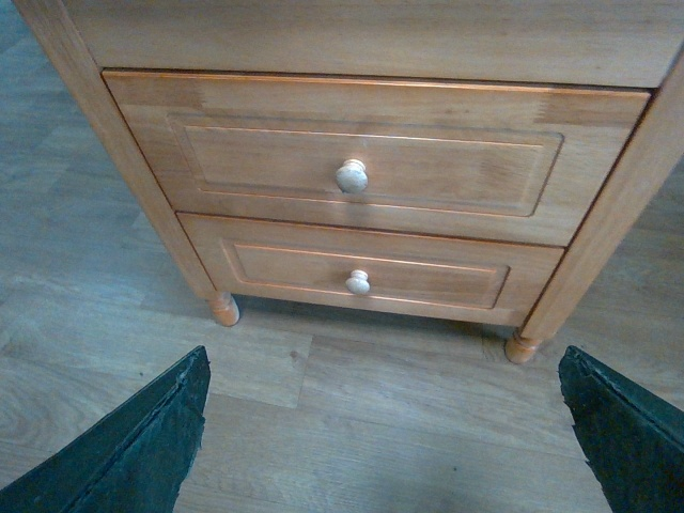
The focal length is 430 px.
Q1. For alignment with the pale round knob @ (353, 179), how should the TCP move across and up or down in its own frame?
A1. Go 0.1 cm to the left and 3.6 cm down.

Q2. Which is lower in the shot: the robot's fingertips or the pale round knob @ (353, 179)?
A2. The robot's fingertips are lower in the shot.

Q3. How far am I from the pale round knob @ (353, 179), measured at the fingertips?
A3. My estimate: 23.2 cm.

